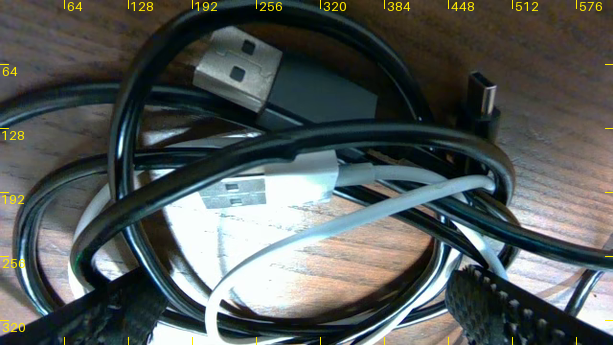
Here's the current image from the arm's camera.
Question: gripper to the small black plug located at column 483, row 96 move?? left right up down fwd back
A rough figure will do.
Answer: 4 cm to the right, 6 cm up and 1 cm forward

